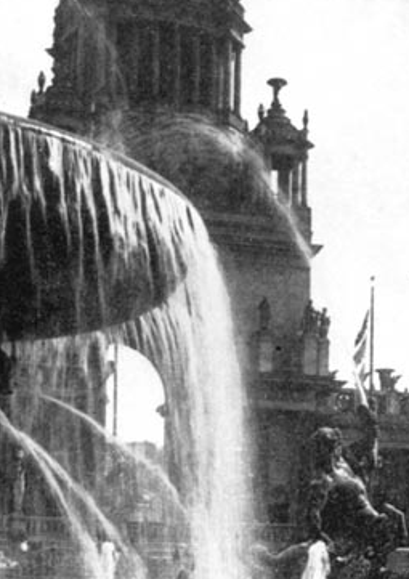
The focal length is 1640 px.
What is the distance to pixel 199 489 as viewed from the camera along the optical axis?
48564mm

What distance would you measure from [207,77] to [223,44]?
183cm

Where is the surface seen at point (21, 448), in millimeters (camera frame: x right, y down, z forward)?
(-2183, 1896, 19642)

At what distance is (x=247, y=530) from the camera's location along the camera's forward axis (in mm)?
48027

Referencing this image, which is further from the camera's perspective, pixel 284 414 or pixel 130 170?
pixel 284 414

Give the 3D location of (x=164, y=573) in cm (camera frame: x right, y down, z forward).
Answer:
(-78, 551, 3200)

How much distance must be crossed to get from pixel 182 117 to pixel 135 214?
5237 centimetres

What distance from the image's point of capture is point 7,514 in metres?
13.1

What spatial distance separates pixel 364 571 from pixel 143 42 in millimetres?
41930

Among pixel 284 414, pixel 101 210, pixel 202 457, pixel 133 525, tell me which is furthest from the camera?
pixel 284 414

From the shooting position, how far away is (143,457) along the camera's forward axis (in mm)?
53578

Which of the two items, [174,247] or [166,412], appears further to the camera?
[166,412]

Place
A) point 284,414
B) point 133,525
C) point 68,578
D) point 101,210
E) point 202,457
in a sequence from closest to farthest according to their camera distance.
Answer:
point 101,210
point 68,578
point 133,525
point 202,457
point 284,414

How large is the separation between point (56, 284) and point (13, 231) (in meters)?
0.96

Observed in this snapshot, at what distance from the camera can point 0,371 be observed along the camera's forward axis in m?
12.0

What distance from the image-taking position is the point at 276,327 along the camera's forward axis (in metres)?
61.8

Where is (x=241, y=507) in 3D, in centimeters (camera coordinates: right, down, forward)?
(123, 729, 5503)

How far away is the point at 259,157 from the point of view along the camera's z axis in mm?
64694

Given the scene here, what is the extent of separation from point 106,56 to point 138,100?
2847mm

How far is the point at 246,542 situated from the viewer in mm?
42267

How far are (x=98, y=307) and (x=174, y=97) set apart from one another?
51913mm

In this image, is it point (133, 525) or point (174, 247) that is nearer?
point (174, 247)

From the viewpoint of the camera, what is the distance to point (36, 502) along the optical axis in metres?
43.6
